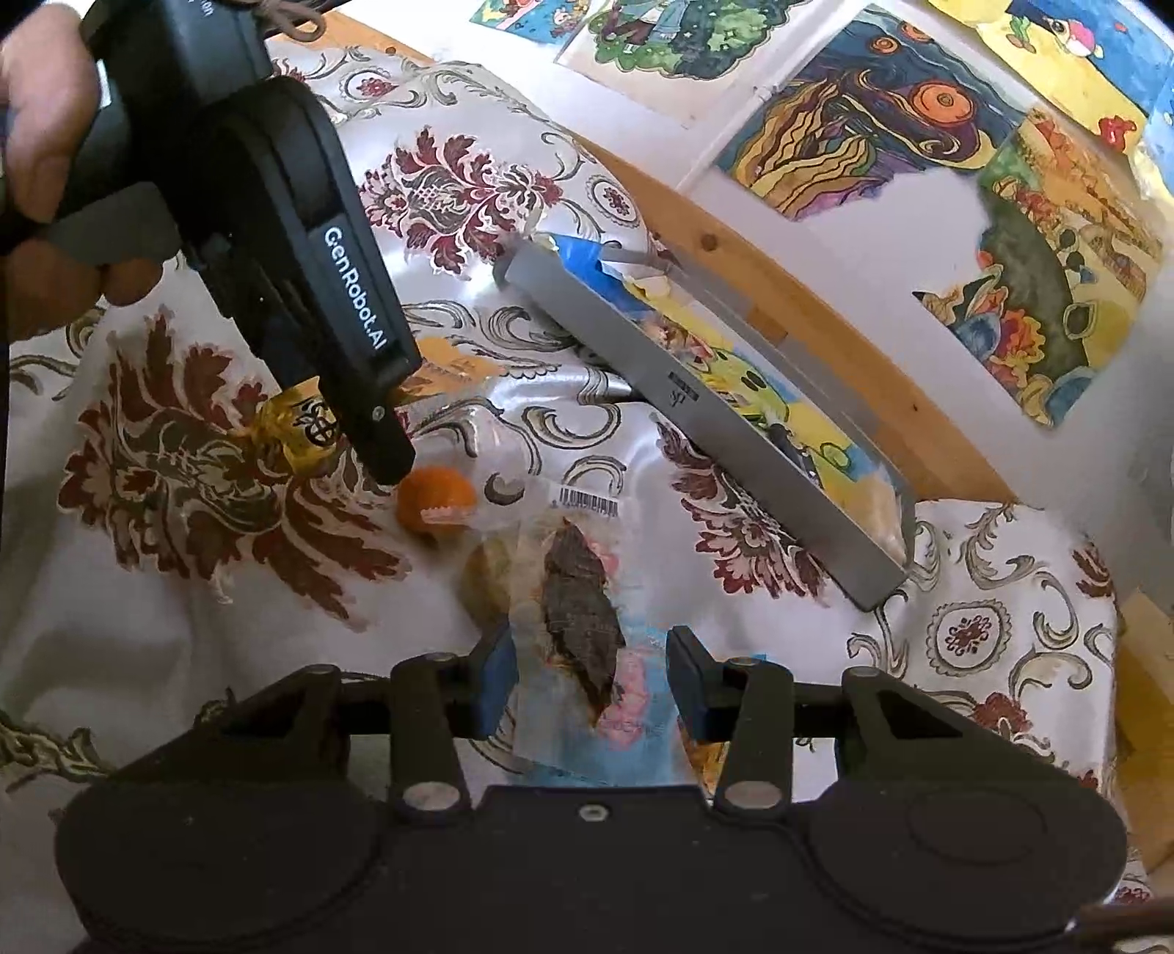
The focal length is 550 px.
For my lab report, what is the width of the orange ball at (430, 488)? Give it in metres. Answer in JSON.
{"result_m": 0.036}
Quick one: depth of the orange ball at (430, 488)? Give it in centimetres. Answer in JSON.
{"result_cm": 23.1}
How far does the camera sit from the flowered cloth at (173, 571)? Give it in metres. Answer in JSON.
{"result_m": 0.133}
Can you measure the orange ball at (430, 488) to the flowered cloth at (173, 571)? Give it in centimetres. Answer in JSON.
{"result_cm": 11.8}
